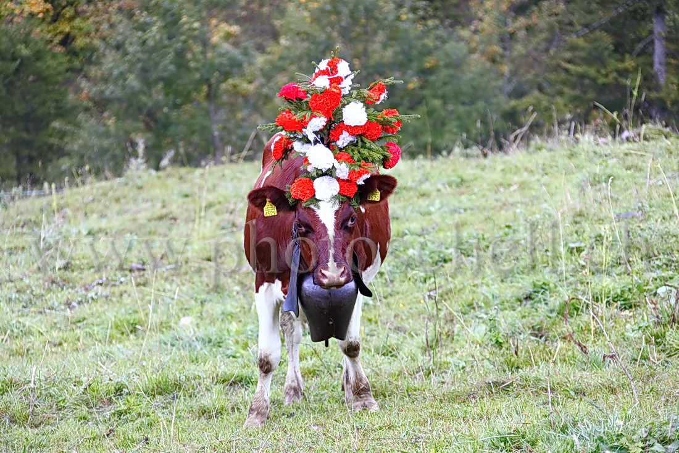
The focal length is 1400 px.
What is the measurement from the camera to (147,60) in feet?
142

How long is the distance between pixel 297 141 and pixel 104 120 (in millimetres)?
38226

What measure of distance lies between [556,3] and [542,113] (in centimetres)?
918

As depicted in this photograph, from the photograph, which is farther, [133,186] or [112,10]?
[112,10]

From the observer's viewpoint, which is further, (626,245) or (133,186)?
(133,186)

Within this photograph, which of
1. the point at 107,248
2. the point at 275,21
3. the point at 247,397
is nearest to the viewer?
the point at 247,397

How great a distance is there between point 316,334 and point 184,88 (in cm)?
3744

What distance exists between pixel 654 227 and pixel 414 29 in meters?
35.9

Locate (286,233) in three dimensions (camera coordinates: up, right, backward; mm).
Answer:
(-50, -359, -9414)

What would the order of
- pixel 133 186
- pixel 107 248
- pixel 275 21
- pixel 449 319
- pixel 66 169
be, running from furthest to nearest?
pixel 275 21 → pixel 66 169 → pixel 133 186 → pixel 107 248 → pixel 449 319

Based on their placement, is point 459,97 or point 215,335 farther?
point 459,97

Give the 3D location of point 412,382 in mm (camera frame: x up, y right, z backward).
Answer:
(-1155, 543, -10391)

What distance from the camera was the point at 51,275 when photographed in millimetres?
18016

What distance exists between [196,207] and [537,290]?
10.3 meters

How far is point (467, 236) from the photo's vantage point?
56.4 ft

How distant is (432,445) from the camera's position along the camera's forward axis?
7.24 m

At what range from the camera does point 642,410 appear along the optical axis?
24.0 feet

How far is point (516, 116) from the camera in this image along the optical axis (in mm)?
54687

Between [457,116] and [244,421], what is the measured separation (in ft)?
131

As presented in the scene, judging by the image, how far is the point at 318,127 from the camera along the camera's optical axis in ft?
29.3

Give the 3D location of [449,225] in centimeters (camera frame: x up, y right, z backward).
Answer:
(2, 144, -1834)

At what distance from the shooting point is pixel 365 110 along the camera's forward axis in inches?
362

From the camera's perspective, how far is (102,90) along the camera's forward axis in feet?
144
